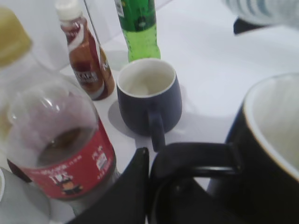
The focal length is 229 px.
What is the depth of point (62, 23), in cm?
32.5
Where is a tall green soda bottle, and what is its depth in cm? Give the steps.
Pixel: (137, 28)
Edges: (122, 30), (156, 26)
Span in the image = √((156 - 122)² + (30 - 26)²) = 34 px
Real span ≈ 5.9 cm
Distance = focal length × real span / span in the image = 229 × 5.9 / 34 = 39.7 cm
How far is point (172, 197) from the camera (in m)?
0.075
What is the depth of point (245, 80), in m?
0.389
